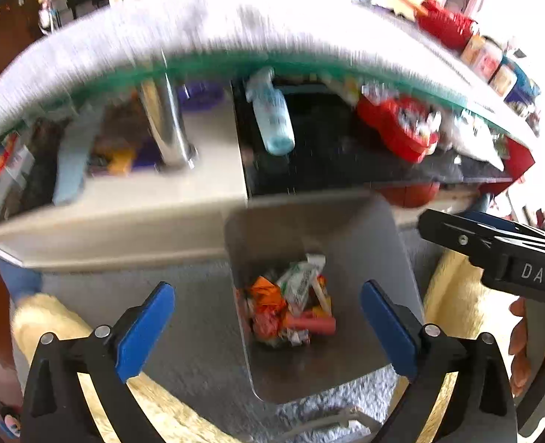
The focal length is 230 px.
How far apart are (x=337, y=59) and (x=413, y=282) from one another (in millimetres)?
228

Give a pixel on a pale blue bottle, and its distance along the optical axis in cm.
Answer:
(274, 120), 26.1 cm

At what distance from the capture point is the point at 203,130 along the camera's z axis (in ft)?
0.91

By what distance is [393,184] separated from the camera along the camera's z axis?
0.30 meters

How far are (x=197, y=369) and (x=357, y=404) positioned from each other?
0.33 meters

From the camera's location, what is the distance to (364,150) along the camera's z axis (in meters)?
0.32

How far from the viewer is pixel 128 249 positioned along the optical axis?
1.033 ft

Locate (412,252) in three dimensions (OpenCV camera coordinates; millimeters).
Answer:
(354, 79, 501)

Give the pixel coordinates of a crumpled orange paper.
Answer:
(266, 295)

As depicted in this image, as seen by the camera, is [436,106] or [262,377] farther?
[436,106]

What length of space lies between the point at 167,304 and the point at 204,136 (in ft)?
0.75

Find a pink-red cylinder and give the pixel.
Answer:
(311,322)

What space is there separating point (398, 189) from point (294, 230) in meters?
0.29

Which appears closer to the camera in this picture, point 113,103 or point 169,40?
point 169,40

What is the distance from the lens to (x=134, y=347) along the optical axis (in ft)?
0.23

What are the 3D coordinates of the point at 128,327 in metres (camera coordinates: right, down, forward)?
(-0.058, 0.043, 0.072)

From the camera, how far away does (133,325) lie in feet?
0.24

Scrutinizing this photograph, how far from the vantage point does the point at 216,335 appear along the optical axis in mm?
372

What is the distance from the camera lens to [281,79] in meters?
0.32

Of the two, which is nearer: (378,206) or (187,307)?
(378,206)

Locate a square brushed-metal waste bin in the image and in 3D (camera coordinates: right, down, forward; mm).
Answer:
(362, 239), at (95, 19, 230)
